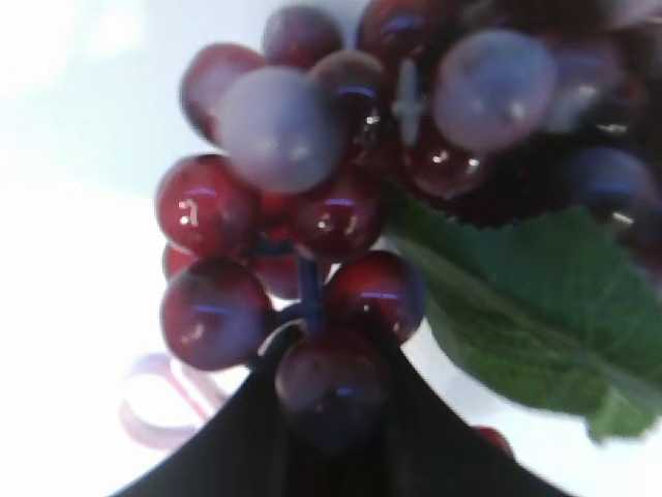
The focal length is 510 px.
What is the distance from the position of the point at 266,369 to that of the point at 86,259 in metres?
0.077

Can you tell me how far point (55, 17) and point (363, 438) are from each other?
0.371 feet

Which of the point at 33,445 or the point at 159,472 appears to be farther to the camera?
the point at 33,445

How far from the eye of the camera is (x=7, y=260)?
0.458 feet

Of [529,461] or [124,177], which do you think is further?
[529,461]

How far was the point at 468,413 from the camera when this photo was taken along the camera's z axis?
0.176 meters

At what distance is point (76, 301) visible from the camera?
146mm

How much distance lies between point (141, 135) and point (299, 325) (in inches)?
2.72

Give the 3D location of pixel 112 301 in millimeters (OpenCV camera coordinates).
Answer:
(-64, 21, 147)

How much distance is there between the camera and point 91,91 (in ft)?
0.410

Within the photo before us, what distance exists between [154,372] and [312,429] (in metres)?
0.095

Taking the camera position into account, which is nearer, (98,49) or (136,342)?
(98,49)

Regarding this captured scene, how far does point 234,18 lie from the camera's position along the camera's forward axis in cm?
12.1

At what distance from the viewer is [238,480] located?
62mm

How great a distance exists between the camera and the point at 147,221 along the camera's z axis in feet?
0.456

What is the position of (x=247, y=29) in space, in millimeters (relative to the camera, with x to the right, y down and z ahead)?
(-20, -48, 123)

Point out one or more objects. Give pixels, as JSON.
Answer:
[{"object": "green leaf", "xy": [529, 311]}]

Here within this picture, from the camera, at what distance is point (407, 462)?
0.066 metres
